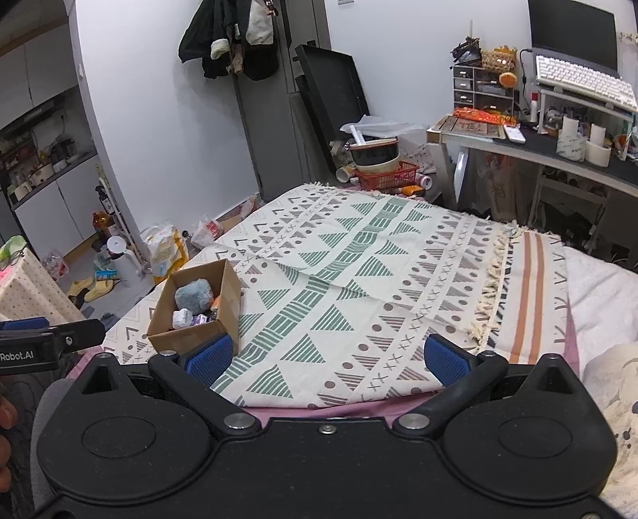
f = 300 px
Between pixel (569, 353) and pixel (171, 83), which is further from where the shot was taken?
A) pixel (569, 353)
B) pixel (171, 83)
B) pixel (171, 83)
How much distance separates the camera from pixel (255, 60)?
A) 1951 mm
B) 4664 mm
C) 1262 mm
D) 3016 mm
C) 1262 mm
quick q: pixel (432, 86) farther from cam than pixel (142, 115)?
A) Yes
B) No
B) No
At what distance from the camera does pixel (156, 283) appear?
A) 2296 mm
B) 1409 mm
B) 1409 mm
